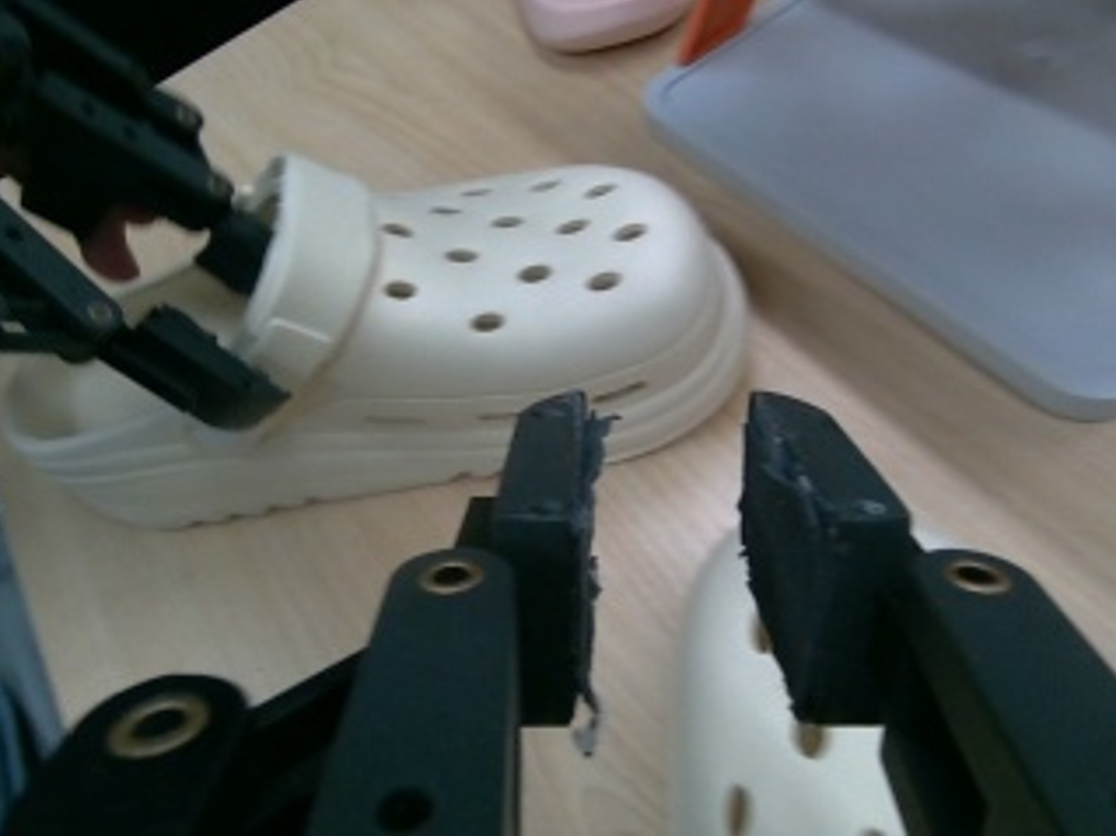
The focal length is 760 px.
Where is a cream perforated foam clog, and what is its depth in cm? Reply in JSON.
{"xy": [456, 302], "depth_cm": 22.0}
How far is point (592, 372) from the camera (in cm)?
22.9
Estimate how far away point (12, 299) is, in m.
0.168
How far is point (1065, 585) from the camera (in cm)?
21.4
